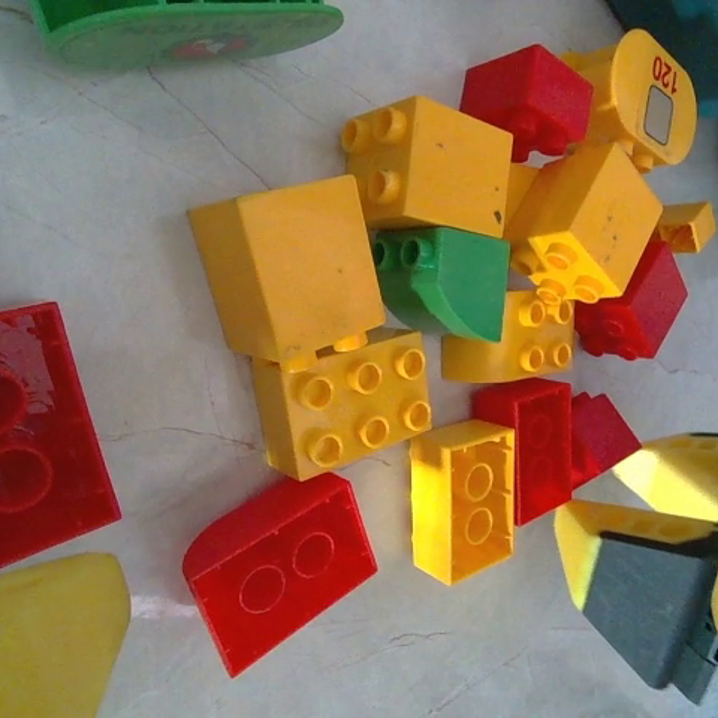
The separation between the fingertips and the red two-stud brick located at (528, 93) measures fifteen centimetres.
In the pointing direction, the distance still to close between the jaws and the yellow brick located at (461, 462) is nine centimetres.
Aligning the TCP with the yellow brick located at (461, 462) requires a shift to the right.
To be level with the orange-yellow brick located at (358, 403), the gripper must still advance eight centimetres.
